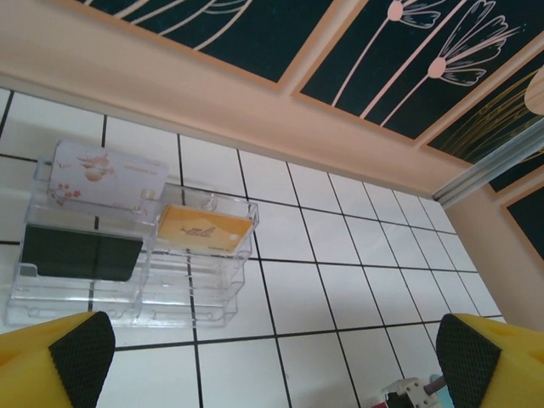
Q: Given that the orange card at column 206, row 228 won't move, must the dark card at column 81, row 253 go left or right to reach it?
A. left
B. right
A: B. right
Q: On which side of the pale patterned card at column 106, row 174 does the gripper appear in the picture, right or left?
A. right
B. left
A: A. right
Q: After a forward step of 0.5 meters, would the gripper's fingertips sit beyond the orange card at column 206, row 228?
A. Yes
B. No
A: A. Yes
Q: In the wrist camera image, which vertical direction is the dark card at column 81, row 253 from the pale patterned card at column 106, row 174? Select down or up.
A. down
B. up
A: A. down
